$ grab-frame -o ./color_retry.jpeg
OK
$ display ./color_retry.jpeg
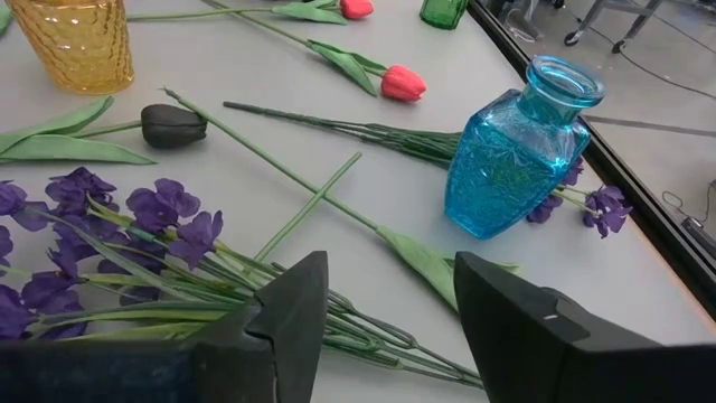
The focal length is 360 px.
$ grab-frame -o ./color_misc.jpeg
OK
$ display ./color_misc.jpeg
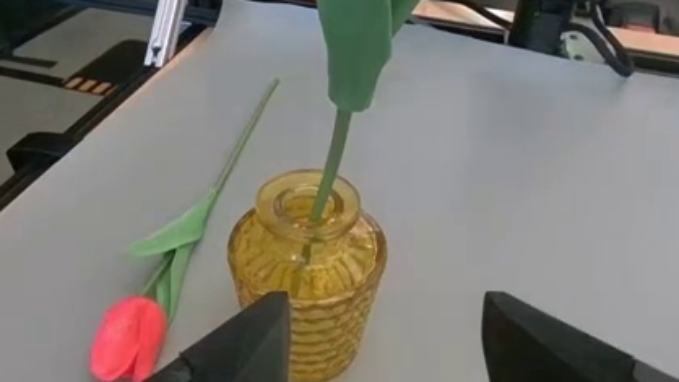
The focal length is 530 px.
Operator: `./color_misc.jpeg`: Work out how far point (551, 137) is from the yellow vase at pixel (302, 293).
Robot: 0.33 m
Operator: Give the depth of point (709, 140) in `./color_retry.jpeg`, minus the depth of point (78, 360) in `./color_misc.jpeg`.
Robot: 2.34 m
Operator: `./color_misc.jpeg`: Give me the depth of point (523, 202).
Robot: 0.39 m
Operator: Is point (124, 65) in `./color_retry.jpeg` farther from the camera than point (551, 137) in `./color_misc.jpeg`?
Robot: No
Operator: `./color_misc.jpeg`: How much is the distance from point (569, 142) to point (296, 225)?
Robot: 0.33 m
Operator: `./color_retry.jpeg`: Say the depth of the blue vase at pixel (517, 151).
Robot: 0.21 m
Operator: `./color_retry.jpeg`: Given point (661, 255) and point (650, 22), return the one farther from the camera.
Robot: Point (650, 22)
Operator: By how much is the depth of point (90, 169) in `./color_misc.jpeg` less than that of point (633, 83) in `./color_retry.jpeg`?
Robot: 2.66 m
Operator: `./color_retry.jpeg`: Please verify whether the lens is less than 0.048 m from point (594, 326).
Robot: No
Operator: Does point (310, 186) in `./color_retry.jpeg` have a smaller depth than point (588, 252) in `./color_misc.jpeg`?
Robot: Yes
